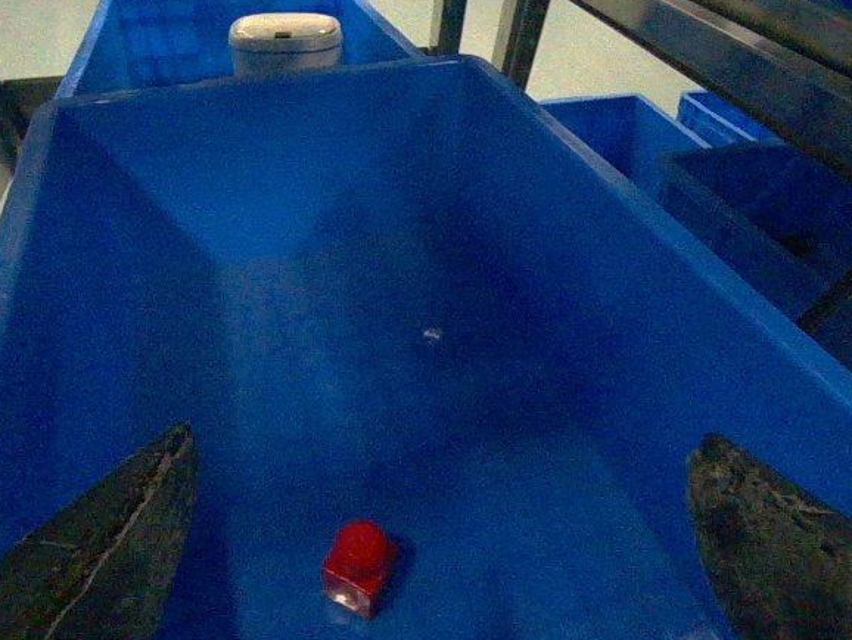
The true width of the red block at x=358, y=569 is 4 centimetres.
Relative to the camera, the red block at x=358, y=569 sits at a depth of 30 centimetres.
